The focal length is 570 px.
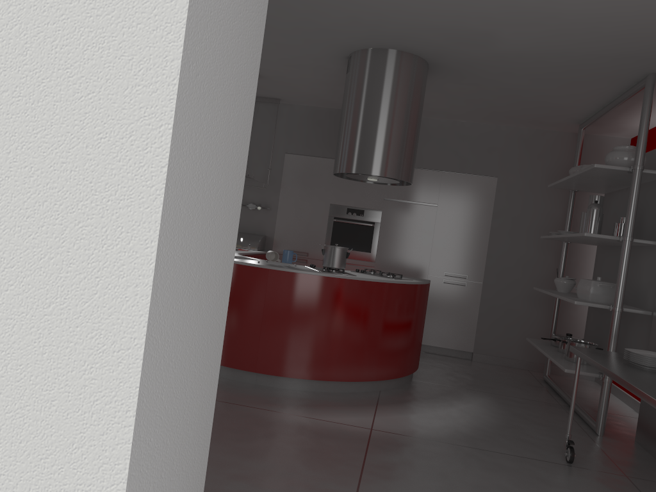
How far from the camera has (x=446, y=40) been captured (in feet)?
12.8

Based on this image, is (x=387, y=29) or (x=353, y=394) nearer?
(x=387, y=29)

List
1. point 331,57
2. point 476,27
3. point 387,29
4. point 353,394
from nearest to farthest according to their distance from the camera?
point 476,27, point 387,29, point 353,394, point 331,57

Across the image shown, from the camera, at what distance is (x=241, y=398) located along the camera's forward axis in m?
3.80

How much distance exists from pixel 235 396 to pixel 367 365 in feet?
3.44

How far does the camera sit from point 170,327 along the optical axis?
0.74m

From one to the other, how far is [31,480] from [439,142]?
6009 millimetres

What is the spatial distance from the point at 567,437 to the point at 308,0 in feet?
10.3

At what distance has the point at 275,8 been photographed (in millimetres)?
3764

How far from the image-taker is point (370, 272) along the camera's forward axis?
4.84m

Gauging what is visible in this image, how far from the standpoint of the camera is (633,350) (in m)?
3.20

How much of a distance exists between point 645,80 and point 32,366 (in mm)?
4469

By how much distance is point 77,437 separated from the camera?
0.68 meters

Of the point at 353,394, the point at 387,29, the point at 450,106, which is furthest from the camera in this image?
the point at 450,106

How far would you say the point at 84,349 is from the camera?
68 cm

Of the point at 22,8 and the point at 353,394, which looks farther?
the point at 353,394

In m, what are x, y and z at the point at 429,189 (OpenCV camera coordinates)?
(1.13, -0.63, 6.32)

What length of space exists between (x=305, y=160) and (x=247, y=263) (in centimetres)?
263

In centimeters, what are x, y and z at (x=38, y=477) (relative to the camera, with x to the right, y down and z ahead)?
(-35, 28, 69)

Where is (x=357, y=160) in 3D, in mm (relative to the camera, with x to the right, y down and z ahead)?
(225, -646, 4294)

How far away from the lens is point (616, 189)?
203 inches

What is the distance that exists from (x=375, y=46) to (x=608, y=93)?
1.97 metres
